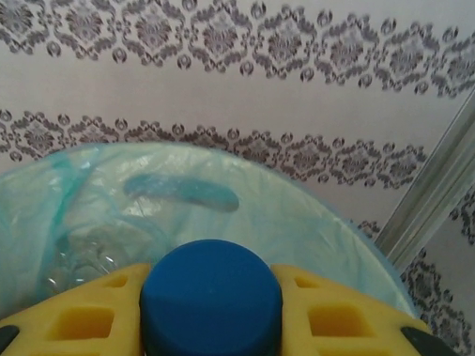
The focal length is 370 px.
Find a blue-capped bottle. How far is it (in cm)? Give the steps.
Pixel: (209, 298)
Edge pixels: (141, 303), (281, 303)
Apparent size = 281 - 141 = 140 px
Real size: about 2.9 cm
Distance from the camera = focal length * real size / apparent size = 370 * 2.9 / 140 = 7.7 cm
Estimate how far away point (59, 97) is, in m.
0.367
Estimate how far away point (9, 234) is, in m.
0.226
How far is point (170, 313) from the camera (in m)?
0.075
